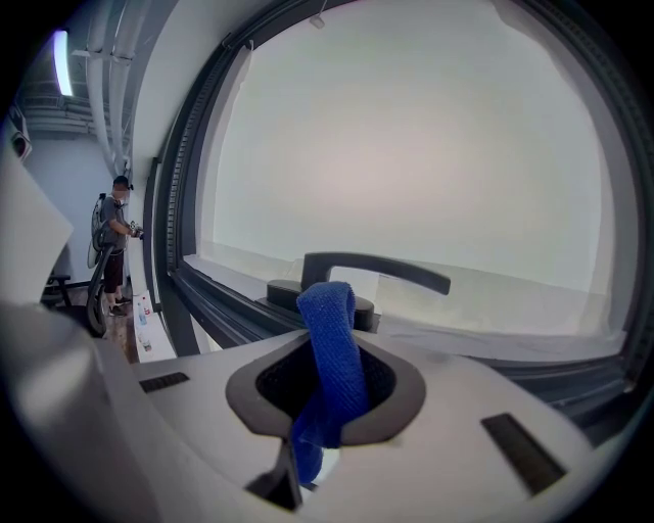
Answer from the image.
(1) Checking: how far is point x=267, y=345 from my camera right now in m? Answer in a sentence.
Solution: The camera is 0.075m from point x=267, y=345.
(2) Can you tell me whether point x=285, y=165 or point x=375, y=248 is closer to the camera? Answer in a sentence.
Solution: Point x=375, y=248 is closer to the camera.
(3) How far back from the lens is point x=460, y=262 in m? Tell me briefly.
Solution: 0.111m, roughly.
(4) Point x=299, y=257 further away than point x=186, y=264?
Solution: no
